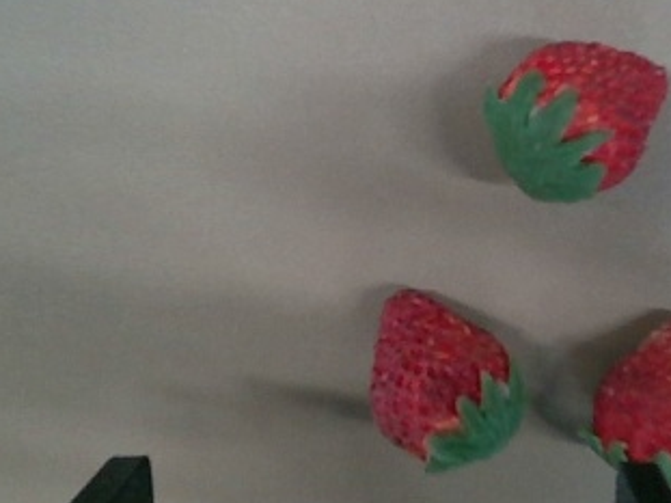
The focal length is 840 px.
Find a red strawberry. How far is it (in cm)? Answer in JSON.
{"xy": [445, 381], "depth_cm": 17.7}
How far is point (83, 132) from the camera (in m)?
0.183
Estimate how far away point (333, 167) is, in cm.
18.5
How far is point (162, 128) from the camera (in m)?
0.183
